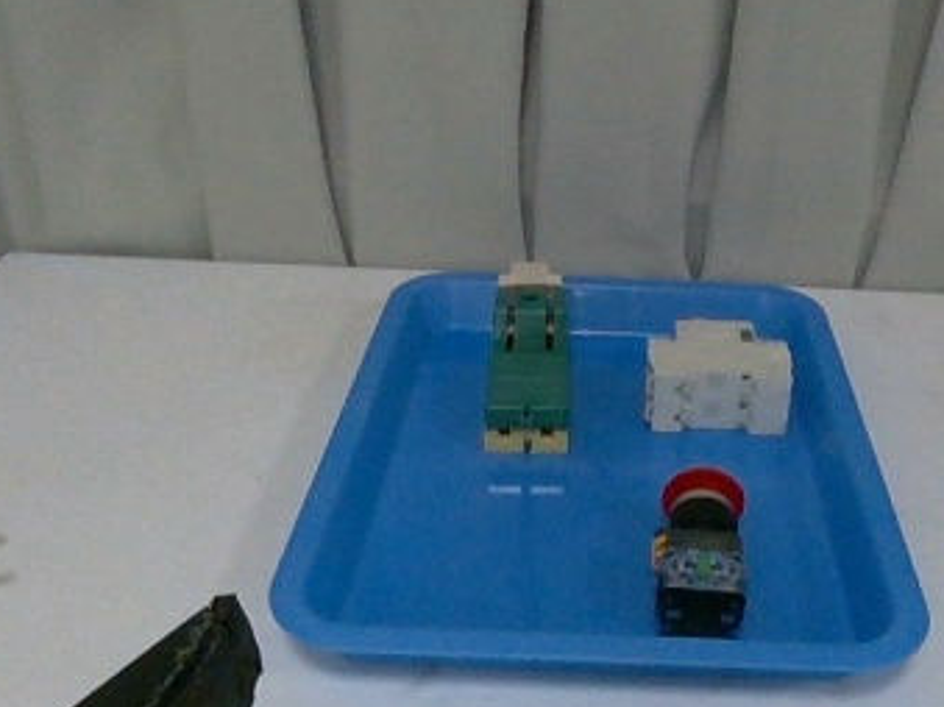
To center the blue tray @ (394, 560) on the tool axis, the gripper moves 97 millimeters left and 258 millimeters down.
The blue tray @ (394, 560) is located 426 millimeters from the end effector's fingertips.
